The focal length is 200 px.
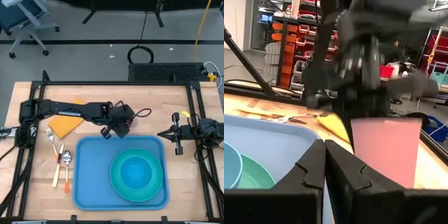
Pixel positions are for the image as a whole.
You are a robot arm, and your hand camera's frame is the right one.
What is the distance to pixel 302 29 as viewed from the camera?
223.9 cm

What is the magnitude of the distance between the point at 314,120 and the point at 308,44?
185.5 cm

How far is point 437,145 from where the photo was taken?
2.070ft

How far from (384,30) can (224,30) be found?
0.58m

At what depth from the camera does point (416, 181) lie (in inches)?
18.13

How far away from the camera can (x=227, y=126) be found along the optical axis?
461 millimetres

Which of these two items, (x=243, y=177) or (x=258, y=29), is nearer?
(x=243, y=177)

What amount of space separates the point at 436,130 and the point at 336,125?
2602 mm

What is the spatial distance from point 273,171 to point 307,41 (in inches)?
83.59

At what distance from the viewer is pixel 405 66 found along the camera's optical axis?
2570 millimetres

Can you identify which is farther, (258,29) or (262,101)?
(258,29)

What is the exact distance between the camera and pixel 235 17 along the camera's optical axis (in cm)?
423.4

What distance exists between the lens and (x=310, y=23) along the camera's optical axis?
7.204ft

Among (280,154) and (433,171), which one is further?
(433,171)

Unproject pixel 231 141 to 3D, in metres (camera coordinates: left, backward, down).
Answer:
(0.231, -0.413, 0.066)

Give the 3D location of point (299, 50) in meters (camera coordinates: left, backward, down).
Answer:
(0.427, -2.304, -0.713)

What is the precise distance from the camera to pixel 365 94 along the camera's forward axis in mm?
239
